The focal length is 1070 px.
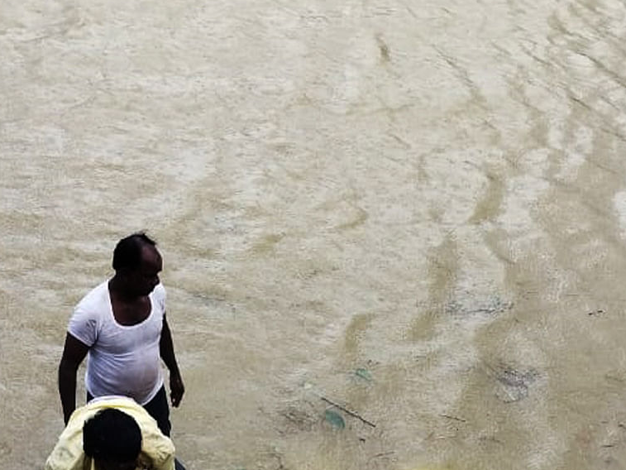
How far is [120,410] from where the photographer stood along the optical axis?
3.45m

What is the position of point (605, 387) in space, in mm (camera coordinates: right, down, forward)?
(1445, 768, 5537)

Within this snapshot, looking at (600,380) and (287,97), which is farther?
(287,97)

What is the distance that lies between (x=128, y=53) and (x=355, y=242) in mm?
2868

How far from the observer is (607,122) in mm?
8237

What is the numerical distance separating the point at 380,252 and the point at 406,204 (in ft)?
1.99

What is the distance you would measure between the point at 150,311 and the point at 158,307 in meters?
0.04

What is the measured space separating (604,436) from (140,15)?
5.41 meters

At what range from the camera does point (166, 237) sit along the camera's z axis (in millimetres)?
6180

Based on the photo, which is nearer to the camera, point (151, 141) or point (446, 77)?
point (151, 141)

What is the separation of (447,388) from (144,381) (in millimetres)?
1876

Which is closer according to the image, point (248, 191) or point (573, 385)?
point (573, 385)

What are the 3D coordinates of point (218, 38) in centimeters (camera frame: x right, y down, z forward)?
(-77, -157, 869)

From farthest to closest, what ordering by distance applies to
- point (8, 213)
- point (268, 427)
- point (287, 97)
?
point (287, 97) → point (8, 213) → point (268, 427)

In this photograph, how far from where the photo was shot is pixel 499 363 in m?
5.58

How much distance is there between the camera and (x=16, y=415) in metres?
4.75

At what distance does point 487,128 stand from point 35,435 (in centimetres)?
442

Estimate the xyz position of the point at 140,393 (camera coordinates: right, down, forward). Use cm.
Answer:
(-66, 61, 405)

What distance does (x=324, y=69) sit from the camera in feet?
27.7

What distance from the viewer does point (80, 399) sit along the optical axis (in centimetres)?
488

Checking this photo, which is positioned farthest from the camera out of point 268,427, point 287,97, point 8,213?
point 287,97

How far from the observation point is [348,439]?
16.2 ft

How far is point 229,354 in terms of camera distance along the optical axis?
17.6 feet
